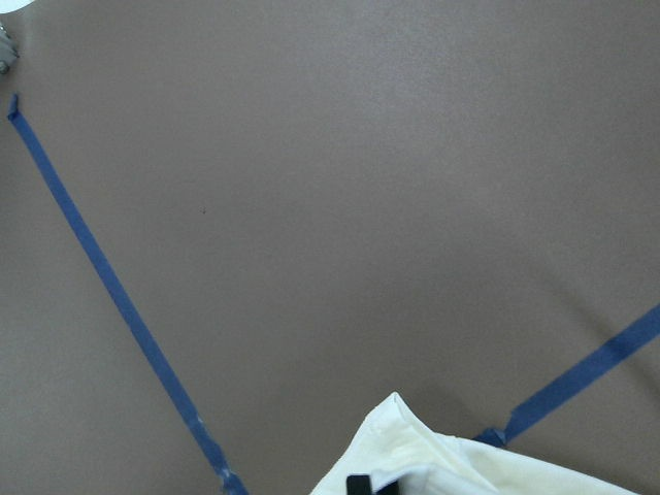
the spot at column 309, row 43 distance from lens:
276 millimetres.
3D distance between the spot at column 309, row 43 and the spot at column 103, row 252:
180 millimetres.
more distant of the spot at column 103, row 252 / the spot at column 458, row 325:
The spot at column 103, row 252.
